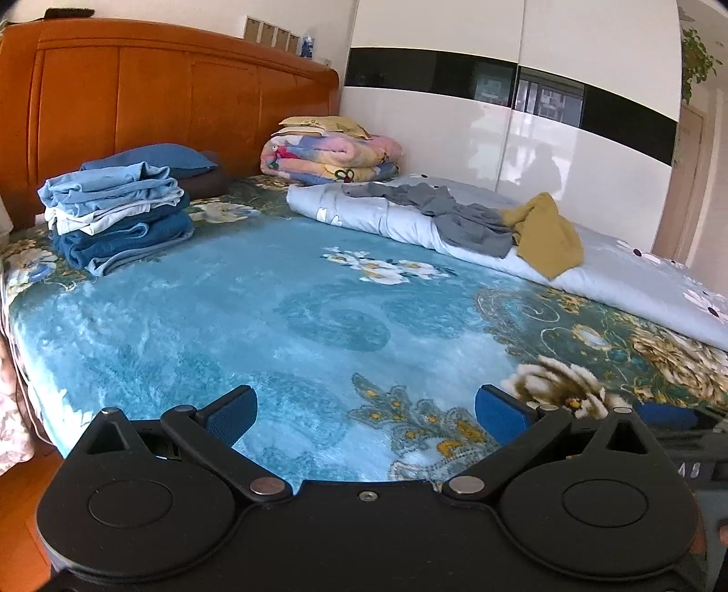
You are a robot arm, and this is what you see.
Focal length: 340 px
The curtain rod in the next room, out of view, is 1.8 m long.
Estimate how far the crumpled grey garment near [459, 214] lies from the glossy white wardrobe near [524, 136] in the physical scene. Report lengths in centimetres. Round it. 138 centimetres
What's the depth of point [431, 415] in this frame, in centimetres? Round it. 27 centimetres
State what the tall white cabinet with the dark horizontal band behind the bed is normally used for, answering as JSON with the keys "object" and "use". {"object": "wardrobe", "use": "storing clothes and bedding"}
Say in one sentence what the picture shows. The picture shows a bedroom with folded clothes and bedding on a large bed, seen from behind a black two-fingered gripper.
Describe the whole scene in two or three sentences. A large bed with a wooden headboard is covered with a blue floral blanket, and a black gripper with blue pads is in the foreground. A stack of folded blue and white clothes sits on the left, while a folded multicoloured quilt and a pale quilt with grey and mustard-yellow garments lie on the far side. Behind the bed is a glossy white wardrobe with a dark horizontal band.
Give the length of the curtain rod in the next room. 1.8 m
